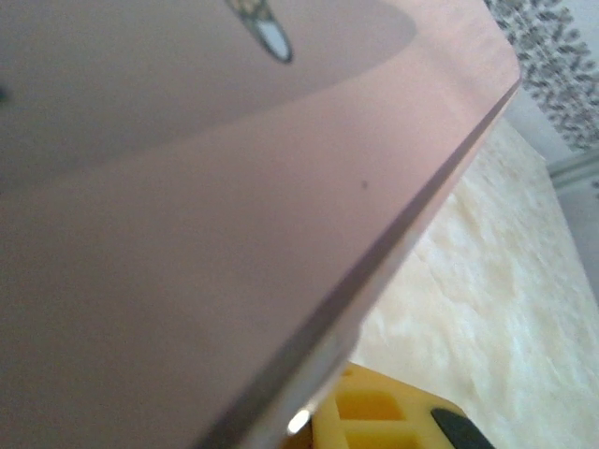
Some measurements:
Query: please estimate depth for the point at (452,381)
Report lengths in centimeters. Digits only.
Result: 18.7
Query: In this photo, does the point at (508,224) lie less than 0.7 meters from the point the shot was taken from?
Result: yes
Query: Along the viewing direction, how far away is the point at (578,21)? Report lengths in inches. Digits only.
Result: 15.4
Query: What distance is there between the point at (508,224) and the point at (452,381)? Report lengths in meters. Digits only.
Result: 0.198
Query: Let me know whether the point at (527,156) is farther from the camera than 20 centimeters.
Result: yes
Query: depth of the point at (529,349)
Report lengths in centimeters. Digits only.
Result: 26.5
